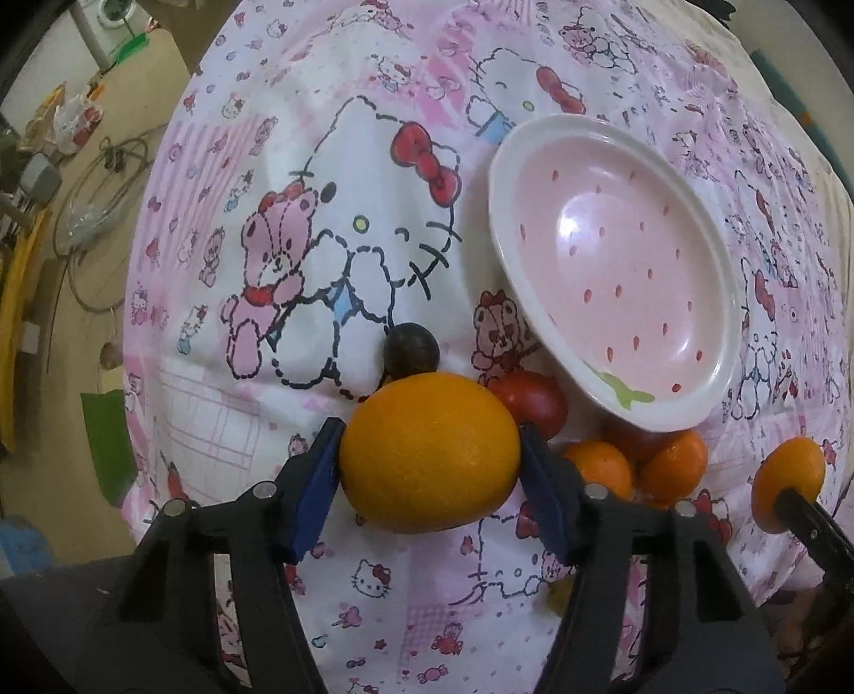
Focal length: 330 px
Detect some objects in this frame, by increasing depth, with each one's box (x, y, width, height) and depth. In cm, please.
1. dark round fruit: [384, 323, 56, 57], 12.4 cm
2. red tomato: [487, 370, 81, 69], 12.4 cm
3. pink strawberry plate: [489, 114, 250, 317], 17.1 cm

